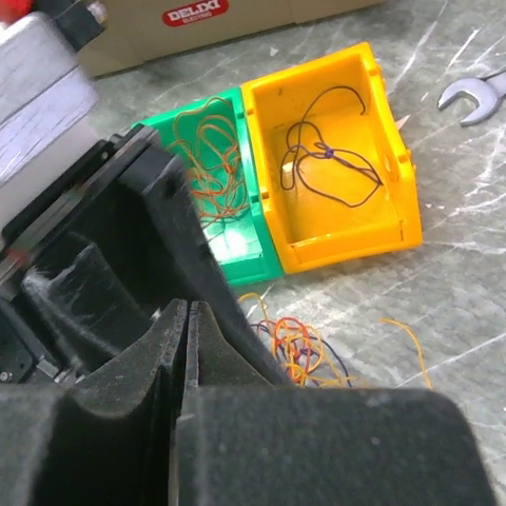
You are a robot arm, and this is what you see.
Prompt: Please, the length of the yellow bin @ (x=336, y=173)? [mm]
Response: about 183 millimeters

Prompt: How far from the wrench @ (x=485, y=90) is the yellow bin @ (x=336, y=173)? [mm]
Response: about 153 millimeters

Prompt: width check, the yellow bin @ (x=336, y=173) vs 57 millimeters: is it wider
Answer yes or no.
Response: yes

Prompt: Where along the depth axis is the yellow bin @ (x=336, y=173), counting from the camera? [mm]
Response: about 458 millimeters

